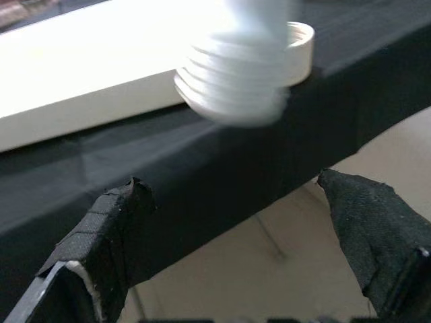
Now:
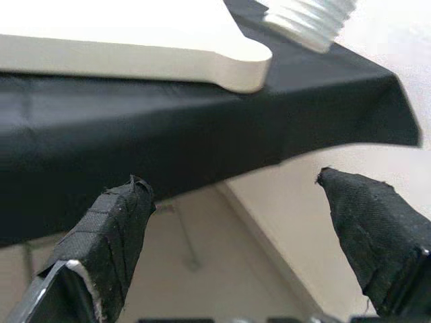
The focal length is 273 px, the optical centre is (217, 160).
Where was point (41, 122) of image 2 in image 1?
[94, 184]
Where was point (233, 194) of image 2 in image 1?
hidden
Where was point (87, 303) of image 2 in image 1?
on the gripper
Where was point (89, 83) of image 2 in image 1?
[132, 124]
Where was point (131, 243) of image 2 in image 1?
on the gripper
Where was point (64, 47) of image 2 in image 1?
[101, 96]
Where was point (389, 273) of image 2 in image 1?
on the gripper
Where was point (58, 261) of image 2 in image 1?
on the gripper
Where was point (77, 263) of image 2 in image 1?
on the gripper
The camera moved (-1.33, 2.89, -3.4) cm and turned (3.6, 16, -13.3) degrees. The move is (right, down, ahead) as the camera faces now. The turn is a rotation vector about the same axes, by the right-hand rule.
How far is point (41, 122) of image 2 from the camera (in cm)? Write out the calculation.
In image 1: (94, 184)
Lens distortion: small
Without the rotation = (94, 184) rotated by (-3.6, -16, 13.3) degrees = (-20, 163)
Parallax in x = -20 - 41 = -61 px
Pixels from centre = -20 - 217 = -237 px
Depth = (focal length · move right - pixels from centre · move ahead) / parallax = (273 · (-1.33) - (-237) · (-3.4)) / (-61) = (-363.09 - 805.8) / (-61) = -1168.89 / (-61) = 19.2 cm
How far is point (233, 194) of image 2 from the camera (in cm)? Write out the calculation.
In image 1: hidden, so can't triangulate
Depth ≈ 91.9 cm
